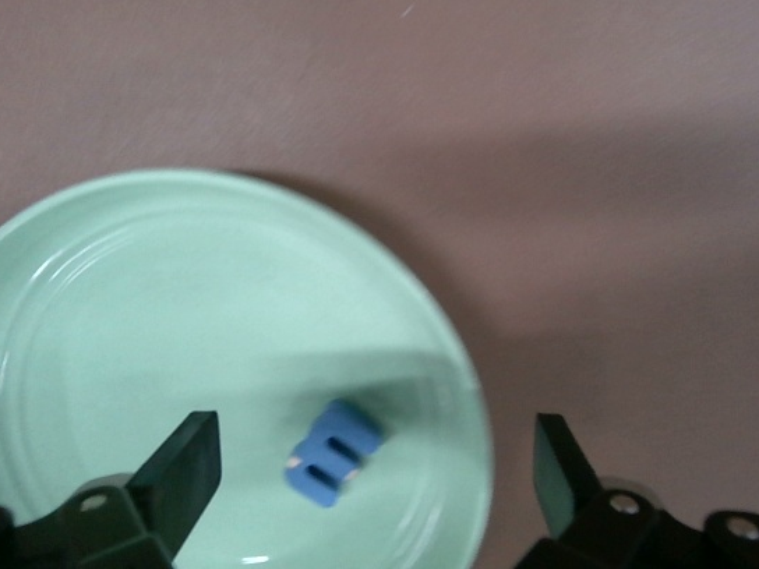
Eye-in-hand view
Prompt: What's the distance from my viewpoint to the green plate located at 127,317 (millimetres)? Roughly is fine.
Response: 199 mm

Prompt: In the picture from the camera on the wrist, what's the up/down difference between the green plate located at 127,317 and the gripper's direction line (millimetres)? Roughly is fine.
Response: up by 31 mm

Prompt: Is the green plate located at 127,317 located at the right of the gripper, in this picture? Yes or no?
Response: no

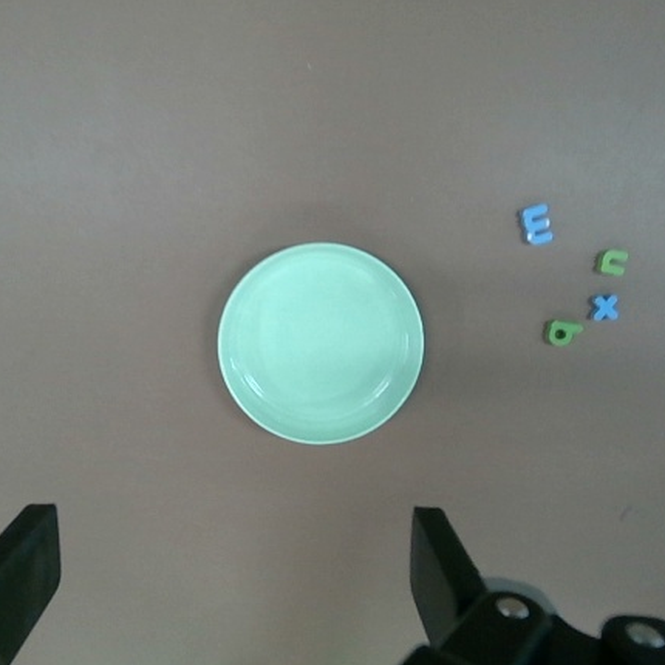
Prompt: What's the distance from my viewpoint to the green plate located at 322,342 (millimetres)? Roughly is fine.
Response: 605 mm

Prompt: Is the green plate located at the right of the gripper, in this picture? Yes or no?
Response: yes

